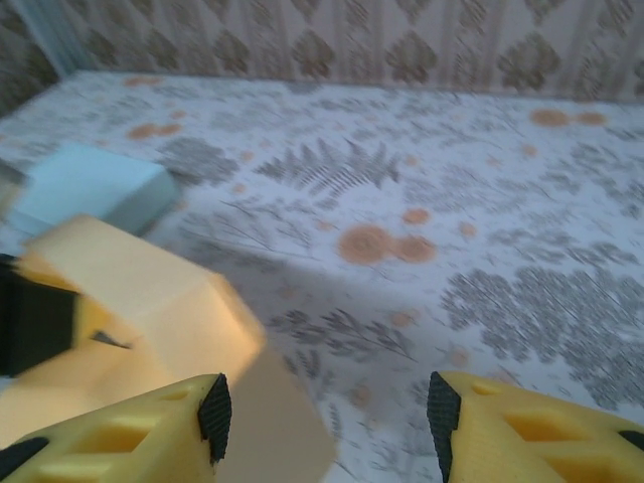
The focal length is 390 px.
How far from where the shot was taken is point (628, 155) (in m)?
0.370

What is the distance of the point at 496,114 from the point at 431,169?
125 millimetres

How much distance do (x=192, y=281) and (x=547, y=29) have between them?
481 millimetres

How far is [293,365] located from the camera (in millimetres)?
271

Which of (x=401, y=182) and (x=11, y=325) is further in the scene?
(x=401, y=182)

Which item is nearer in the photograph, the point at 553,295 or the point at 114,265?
the point at 114,265

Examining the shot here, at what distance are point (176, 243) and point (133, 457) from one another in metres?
0.332

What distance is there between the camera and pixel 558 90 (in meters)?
0.473

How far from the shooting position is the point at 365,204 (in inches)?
14.58

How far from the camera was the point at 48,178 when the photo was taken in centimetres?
39.4

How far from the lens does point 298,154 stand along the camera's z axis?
44.0cm

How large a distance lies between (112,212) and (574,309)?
379 mm

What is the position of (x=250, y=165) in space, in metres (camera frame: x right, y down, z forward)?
(-0.083, -0.084, 0.438)

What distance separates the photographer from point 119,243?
0.658 ft

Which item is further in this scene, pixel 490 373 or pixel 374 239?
pixel 374 239

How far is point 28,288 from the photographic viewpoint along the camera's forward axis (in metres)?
0.217

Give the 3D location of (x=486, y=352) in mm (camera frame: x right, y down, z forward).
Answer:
(107, 74, 259)

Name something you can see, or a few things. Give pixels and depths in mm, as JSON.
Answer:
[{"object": "paper box", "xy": [131, 293], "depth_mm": 160}]
